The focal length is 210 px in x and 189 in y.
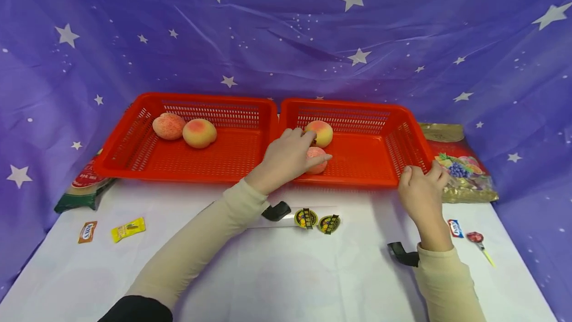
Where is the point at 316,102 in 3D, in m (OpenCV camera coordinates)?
(0.083, -0.178, 0.573)

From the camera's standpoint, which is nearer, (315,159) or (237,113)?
(315,159)

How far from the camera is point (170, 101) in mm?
535

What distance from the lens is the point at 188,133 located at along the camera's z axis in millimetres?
507

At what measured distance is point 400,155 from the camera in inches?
21.94

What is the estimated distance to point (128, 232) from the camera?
0.415m

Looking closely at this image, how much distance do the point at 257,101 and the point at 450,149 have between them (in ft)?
1.767

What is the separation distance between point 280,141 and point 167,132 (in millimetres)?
335

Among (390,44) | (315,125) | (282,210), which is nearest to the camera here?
(282,210)

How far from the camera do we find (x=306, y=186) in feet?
1.721

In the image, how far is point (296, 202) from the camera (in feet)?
1.625

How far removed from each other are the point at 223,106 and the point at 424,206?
1.684 feet

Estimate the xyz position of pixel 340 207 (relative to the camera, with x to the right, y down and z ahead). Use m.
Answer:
(0.130, 0.123, 0.500)

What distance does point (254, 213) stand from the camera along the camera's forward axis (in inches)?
11.73

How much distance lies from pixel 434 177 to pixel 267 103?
0.408m

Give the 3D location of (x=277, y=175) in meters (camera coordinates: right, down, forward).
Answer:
(-0.013, 0.023, 0.313)

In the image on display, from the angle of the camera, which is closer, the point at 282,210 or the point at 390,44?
the point at 282,210

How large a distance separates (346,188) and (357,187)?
2.9 centimetres

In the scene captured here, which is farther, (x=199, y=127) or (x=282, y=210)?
(x=199, y=127)

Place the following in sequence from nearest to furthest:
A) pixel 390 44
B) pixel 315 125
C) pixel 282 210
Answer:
pixel 282 210 → pixel 390 44 → pixel 315 125

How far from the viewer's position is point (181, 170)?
0.517 meters

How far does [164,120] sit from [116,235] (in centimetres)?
29.3

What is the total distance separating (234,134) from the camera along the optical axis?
1.954ft
